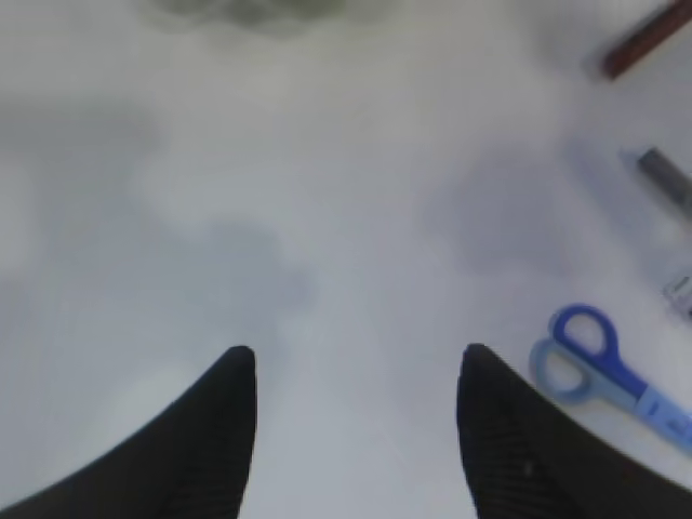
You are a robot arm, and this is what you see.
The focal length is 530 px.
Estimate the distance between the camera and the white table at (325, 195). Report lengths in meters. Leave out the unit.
0.295
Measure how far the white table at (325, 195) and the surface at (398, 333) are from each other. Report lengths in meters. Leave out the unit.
0.085
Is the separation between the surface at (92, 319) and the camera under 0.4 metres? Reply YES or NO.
YES
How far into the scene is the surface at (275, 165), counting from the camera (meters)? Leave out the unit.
0.297
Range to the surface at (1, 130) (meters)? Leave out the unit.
0.293
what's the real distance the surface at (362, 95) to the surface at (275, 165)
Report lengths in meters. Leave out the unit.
0.065
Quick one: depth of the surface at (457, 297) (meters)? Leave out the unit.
0.289
